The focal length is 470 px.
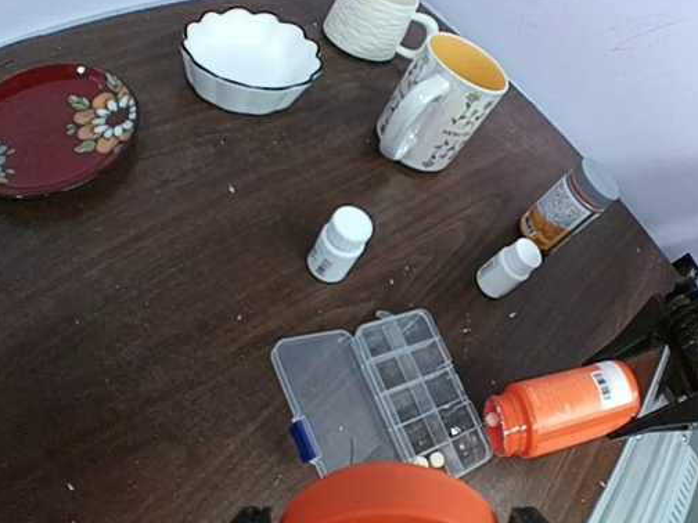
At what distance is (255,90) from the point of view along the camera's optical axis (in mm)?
387

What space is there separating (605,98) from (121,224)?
68.8 cm

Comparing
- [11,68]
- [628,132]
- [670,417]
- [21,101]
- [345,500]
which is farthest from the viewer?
[628,132]

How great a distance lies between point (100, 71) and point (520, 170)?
1.571ft

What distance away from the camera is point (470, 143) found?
0.534 m

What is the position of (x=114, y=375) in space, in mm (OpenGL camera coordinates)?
(-150, -70, -266)

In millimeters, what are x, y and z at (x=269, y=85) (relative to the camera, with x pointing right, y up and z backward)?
(-83, 181, -453)

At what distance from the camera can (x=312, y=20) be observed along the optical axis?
56.1 cm

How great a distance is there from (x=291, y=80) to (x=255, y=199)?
0.506 feet

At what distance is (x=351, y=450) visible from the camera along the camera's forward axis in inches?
11.58

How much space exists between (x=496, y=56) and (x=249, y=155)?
54.8 cm

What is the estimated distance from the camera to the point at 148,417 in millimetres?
261

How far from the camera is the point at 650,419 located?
0.835 feet

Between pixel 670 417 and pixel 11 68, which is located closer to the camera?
pixel 670 417

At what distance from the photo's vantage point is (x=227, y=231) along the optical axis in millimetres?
351

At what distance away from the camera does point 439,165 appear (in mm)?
460

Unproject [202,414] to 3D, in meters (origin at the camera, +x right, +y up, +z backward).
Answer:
(-0.094, -0.095, -0.274)

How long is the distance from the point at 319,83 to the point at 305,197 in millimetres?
169

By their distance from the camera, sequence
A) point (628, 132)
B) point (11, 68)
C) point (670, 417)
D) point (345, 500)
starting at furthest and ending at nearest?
point (628, 132) → point (11, 68) → point (670, 417) → point (345, 500)

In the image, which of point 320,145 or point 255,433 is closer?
point 255,433

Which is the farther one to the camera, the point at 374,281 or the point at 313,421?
the point at 374,281

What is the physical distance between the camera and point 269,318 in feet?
1.073

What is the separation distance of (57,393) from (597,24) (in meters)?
0.796
